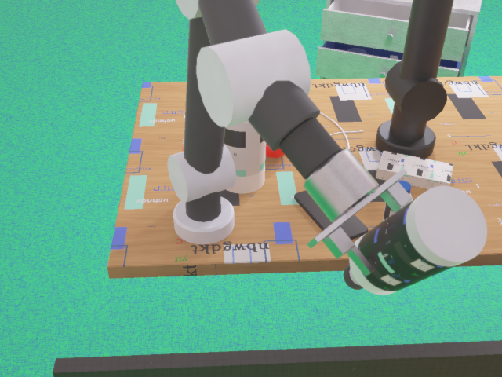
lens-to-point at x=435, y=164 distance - 116.1 centimeters
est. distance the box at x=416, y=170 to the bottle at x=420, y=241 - 70.9 centimeters
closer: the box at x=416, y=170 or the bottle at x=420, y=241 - the bottle
